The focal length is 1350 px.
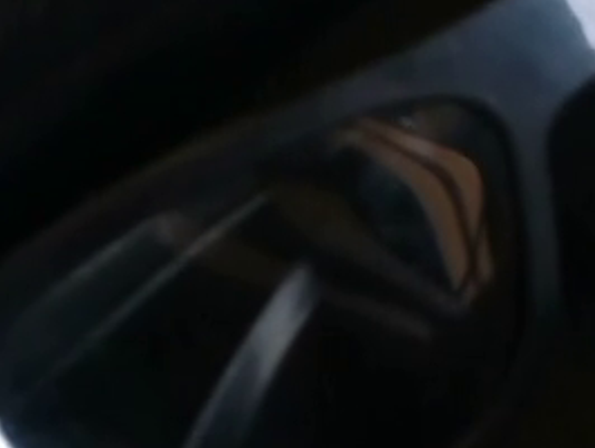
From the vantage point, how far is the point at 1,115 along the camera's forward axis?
0.381ft

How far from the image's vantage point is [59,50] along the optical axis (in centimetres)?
11.7

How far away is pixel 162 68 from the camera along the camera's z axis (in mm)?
124

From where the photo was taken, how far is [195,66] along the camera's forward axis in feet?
0.41

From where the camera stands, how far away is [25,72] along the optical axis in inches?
4.57
